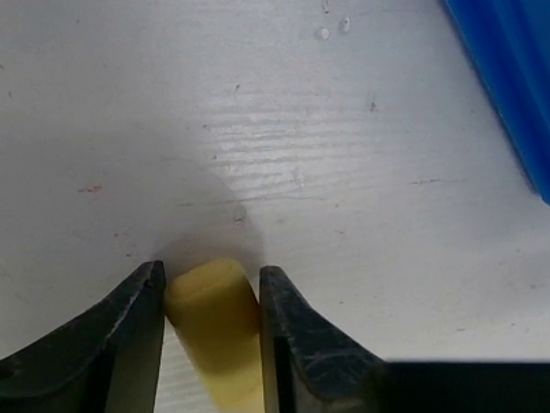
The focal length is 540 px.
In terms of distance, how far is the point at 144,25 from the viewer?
0.404 ft

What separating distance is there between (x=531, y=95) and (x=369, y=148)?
1.65 inches

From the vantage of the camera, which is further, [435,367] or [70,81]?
[70,81]

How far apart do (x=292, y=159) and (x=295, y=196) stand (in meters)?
0.011

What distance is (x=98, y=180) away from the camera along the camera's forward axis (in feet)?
0.438

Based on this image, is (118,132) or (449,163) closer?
(118,132)

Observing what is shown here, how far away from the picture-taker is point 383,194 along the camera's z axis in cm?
16.0

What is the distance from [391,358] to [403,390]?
0.161 m

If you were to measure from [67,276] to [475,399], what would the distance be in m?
0.127

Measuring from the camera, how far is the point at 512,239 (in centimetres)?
18.2

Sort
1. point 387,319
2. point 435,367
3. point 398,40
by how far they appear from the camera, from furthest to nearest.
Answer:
point 387,319, point 398,40, point 435,367

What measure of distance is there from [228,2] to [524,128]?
0.293 feet

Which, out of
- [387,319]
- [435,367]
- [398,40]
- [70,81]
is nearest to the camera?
[435,367]

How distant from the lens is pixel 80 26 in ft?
0.391

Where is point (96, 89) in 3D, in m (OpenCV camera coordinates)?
(-0.042, -0.028, 0.125)

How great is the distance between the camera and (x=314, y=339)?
0.092m

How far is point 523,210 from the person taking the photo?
178 millimetres

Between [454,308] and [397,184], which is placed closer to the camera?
[397,184]

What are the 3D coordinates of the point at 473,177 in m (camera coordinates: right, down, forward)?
(0.060, -0.009, 0.168)

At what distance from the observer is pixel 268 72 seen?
136 millimetres

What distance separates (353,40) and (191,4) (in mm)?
42

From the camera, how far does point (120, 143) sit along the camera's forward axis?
132mm

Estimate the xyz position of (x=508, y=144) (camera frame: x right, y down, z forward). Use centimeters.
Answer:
(6.9, -1.8, 16.7)
